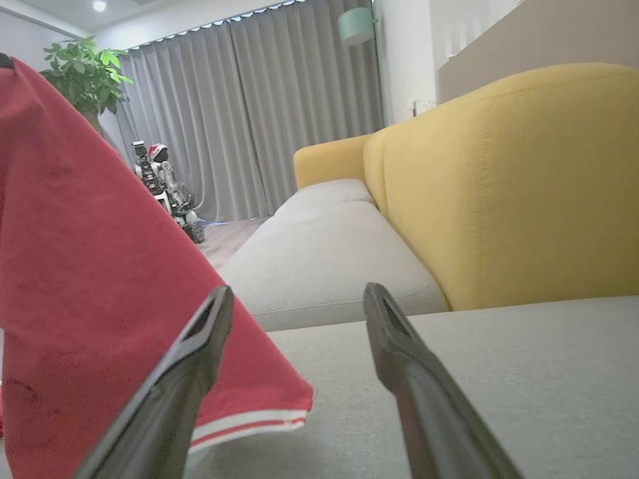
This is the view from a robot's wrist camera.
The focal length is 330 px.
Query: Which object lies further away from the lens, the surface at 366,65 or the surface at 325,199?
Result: I'd go with the surface at 366,65.
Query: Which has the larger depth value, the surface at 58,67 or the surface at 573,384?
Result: Probably the surface at 58,67.
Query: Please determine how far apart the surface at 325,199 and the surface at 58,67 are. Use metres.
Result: Just about 2.90 m.
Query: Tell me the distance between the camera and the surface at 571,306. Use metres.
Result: It's 0.45 m away.
